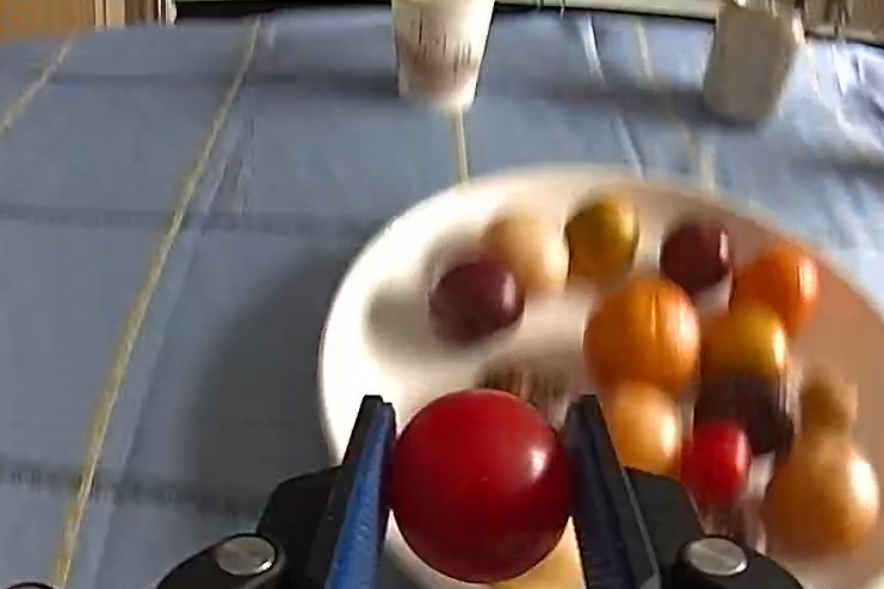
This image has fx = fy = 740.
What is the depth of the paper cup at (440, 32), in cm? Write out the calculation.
Physical size ≈ 6.0 cm
Edge pixels: (394, 22), (485, 43)
Apparent size = √((485 − 394)² + (43 − 22)²) = 93 px
Depth = focal length × physical size / apparent size = 740 × 6.0 / 93 = 47.7 cm
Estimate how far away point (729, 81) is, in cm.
49.7
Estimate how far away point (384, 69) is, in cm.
52.3
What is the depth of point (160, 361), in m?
0.296
